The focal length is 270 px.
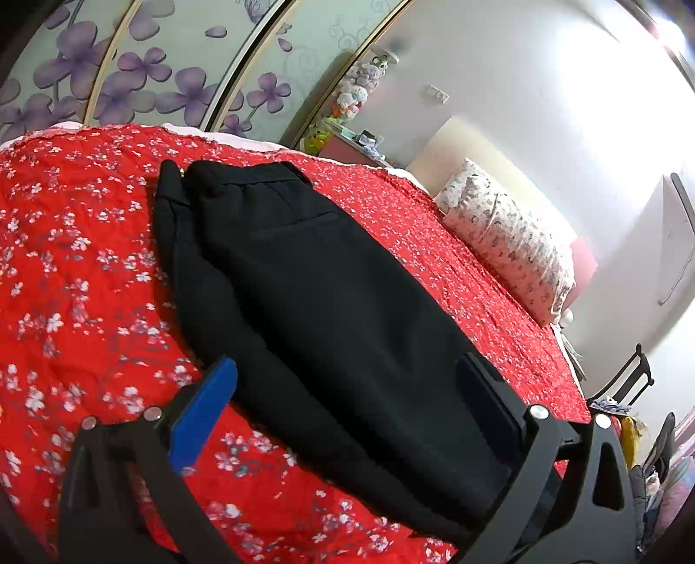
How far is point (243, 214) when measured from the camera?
7.61 inches

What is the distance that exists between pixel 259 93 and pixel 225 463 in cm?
180.5

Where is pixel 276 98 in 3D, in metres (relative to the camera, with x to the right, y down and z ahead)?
(-0.464, -1.239, 1.420)

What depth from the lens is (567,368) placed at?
0.876 meters

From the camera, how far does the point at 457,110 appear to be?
1470 mm

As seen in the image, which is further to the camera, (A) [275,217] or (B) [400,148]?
(B) [400,148]

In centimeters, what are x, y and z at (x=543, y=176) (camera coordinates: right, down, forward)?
(136.4, -74.3, 136.2)

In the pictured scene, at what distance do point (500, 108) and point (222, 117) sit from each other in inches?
72.09

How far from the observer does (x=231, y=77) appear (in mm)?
1056

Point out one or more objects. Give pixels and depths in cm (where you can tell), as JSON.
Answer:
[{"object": "red flowered bedspread", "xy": [78, 269]}, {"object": "patterned pillow", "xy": [508, 234], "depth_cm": 94.1}]

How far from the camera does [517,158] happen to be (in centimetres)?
140.6

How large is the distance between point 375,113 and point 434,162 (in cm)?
60.9

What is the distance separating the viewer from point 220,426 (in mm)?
97

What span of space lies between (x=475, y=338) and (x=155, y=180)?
48.6cm

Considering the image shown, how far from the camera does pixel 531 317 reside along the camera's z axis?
3.186ft

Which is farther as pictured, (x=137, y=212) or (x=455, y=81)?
(x=455, y=81)

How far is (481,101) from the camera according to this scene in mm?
1377

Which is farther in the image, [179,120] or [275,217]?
[179,120]
